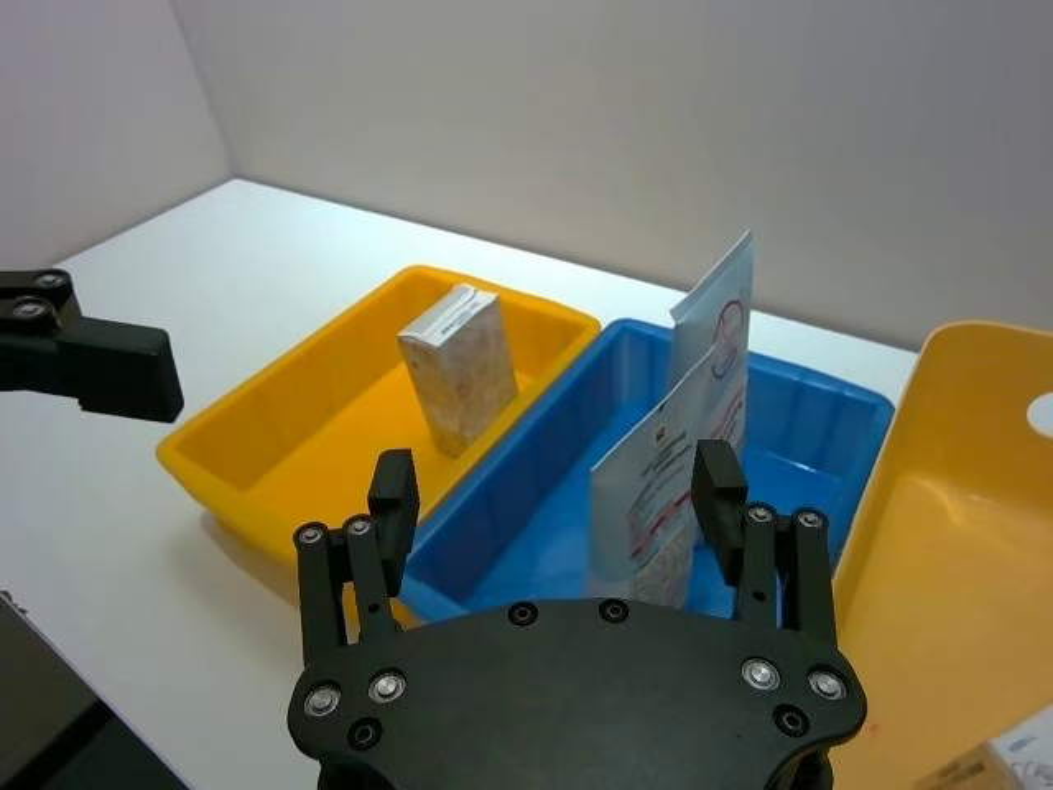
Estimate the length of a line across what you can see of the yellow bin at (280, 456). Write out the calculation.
Physical size ≈ 24.5 cm
Opposite edges: (225, 525), (545, 300)
Apparent size = √((545 - 225)² + (525 - 300)²) = 391 px
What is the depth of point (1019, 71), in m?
0.36
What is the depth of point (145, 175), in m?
0.80
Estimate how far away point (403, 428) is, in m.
0.47
